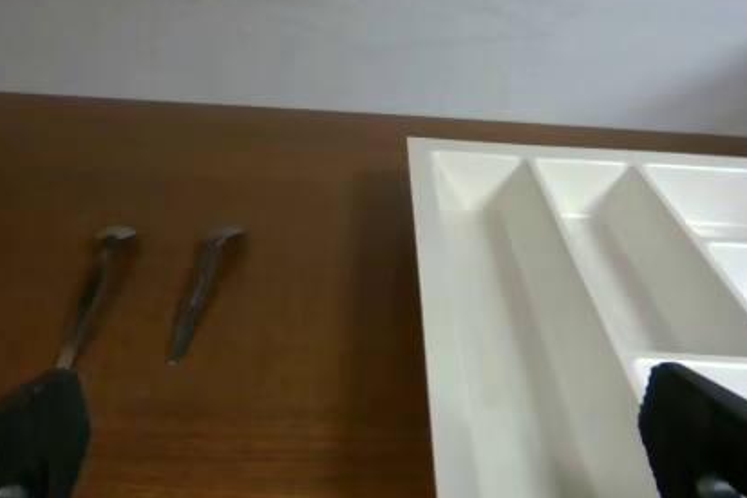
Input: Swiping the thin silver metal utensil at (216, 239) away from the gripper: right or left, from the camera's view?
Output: Left
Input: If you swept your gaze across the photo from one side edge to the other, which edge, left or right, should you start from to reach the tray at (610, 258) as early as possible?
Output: Right
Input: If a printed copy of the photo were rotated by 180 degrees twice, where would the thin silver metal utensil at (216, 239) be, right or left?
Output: Left
